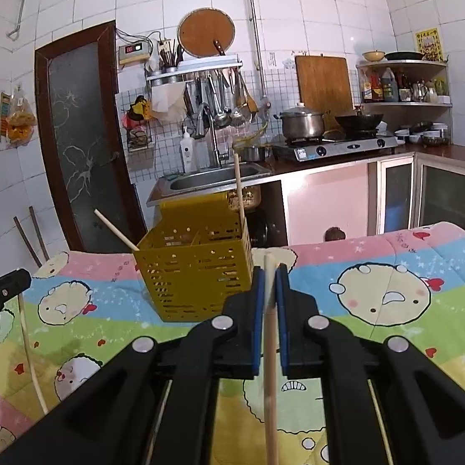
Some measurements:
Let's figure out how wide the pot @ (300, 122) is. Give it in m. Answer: 0.251 meters.
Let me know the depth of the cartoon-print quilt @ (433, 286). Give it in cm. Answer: 32.0 centimeters.
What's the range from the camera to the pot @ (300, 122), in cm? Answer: 134.5 centimeters.
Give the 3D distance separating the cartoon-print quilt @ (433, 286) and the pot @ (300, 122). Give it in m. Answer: 1.177 meters.
